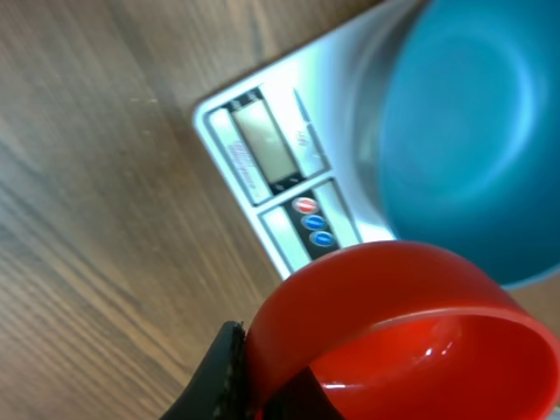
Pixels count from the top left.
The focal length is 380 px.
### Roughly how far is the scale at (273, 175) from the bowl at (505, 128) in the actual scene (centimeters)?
15.2

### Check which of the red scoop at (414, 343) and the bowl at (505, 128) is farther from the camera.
bowl

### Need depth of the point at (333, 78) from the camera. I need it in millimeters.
229

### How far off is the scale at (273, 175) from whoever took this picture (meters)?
0.243

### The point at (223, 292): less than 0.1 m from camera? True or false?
False

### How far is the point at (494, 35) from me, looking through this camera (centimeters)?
22.4

